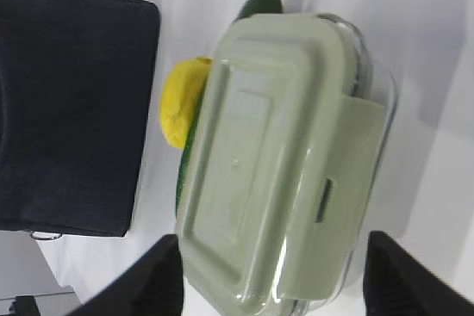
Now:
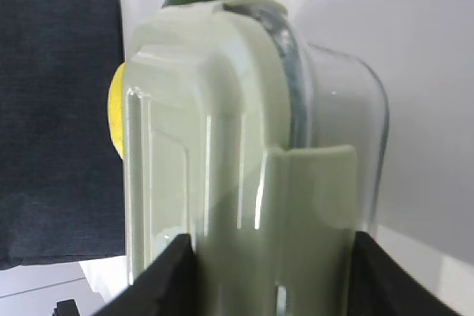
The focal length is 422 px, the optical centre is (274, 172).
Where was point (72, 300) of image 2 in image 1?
[32, 297]
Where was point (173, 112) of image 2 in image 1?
[265, 76]
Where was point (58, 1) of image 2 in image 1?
[113, 10]
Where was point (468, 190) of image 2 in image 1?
[442, 149]
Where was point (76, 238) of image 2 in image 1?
[84, 211]
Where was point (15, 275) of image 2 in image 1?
out of view
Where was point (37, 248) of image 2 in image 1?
[49, 214]
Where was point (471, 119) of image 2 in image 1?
[447, 106]
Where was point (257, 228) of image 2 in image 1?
[324, 141]
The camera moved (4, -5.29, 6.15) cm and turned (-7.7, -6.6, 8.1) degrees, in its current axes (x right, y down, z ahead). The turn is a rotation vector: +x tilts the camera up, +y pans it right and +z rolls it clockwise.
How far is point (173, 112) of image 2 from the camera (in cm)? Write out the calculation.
Match in image 1: (265, 76)
Lens distortion: small
Corrected for the turn = (265, 76) rotated by (7.7, 6.6, -8.1) degrees = (296, 13)
Disparity in x = 296 - 173 = 123 px
Pixels from centre = 296 - 274 = 22 px
Depth = (focal length × move right - pixels from centre × move ahead) / disparity = (422 × 4 - 22 × 6.15) / 123 = (1688 - 135.3) / 123 = 1552.7 / 123 = 12.6 cm
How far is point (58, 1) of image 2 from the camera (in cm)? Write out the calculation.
Match in image 1: (113, 10)
Lens distortion: small
Corrected for the turn = (113, 10) rotated by (7.7, 6.6, -8.1) degrees = (134, -29)
Disparity in x = 134 - 58 = 76 px
Pixels from centre = 134 - 274 = -140 px
Depth = (focal length × move right - pixels from centre × move ahead) / disparity = (422 × 4 - (-140) × 6.15) / 76 = (1688 - (-861)) / 76 = 2549 / 76 = 33.5 cm
